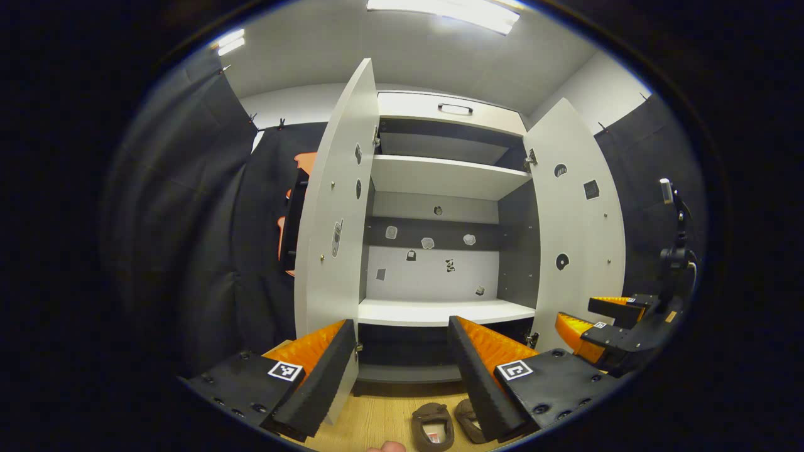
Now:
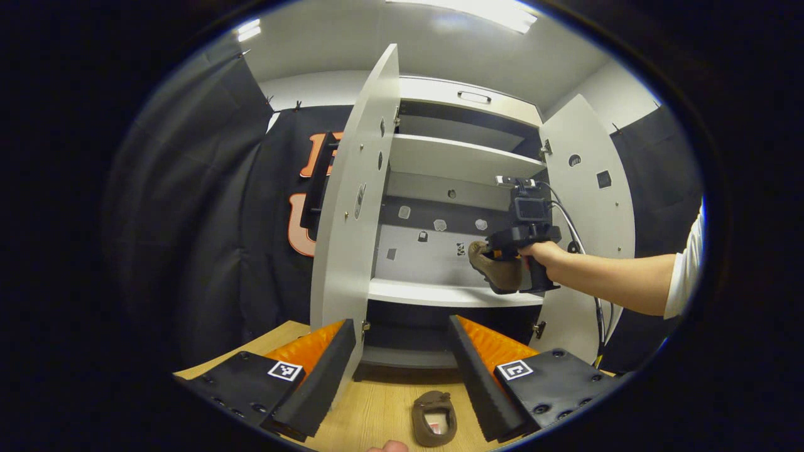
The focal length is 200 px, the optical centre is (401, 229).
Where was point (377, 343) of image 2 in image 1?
[372, 361]
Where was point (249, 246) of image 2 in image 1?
[242, 269]
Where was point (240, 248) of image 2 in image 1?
[233, 271]
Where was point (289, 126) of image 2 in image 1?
[274, 145]
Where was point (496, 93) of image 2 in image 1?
[478, 102]
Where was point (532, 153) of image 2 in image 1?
[517, 164]
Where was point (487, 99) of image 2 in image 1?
[469, 110]
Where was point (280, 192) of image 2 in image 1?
[268, 215]
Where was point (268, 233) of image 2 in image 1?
[259, 256]
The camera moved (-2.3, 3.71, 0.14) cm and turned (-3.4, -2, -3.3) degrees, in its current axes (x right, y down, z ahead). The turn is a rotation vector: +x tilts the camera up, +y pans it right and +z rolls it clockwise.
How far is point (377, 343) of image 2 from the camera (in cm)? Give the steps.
Same point in image 1: (372, 361)
Lens distortion: too large to triangulate
Depth by eye ≈ 55.0 cm
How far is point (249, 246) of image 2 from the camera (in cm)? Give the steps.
Same point in image 1: (242, 269)
Lens distortion: too large to triangulate
Depth by eye ≈ 76.8 cm
